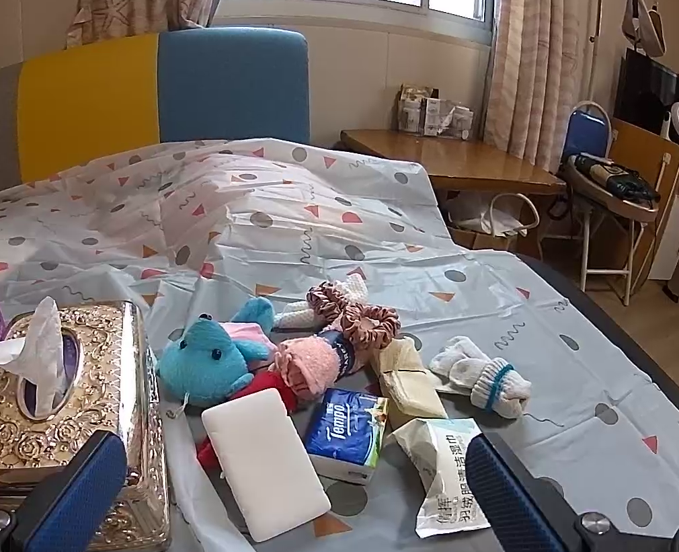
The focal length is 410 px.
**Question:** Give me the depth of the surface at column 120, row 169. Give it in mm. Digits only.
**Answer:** 790

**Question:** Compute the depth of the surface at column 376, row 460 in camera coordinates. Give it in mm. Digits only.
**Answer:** 274

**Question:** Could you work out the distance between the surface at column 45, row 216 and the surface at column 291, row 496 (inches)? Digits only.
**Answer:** 28.5

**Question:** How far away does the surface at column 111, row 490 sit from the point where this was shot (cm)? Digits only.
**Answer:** 8.7

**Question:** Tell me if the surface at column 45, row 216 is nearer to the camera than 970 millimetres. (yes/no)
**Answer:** yes

